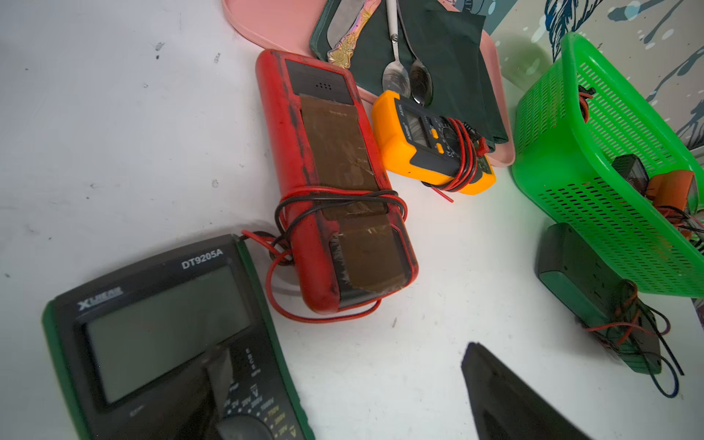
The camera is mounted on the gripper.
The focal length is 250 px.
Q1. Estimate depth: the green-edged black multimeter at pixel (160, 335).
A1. Roughly 4.7 in from the viewpoint.

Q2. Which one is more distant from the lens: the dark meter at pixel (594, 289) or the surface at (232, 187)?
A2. Probably the dark meter at pixel (594, 289).

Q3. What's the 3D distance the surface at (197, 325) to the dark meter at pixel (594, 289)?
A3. They're about 15.4 in apart.

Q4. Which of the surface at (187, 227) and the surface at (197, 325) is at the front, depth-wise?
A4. Looks like the surface at (197, 325).

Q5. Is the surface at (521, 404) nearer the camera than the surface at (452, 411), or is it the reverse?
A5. The surface at (521, 404), it seems.

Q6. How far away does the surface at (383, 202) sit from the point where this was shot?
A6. 7.1 in.

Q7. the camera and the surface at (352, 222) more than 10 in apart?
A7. nope

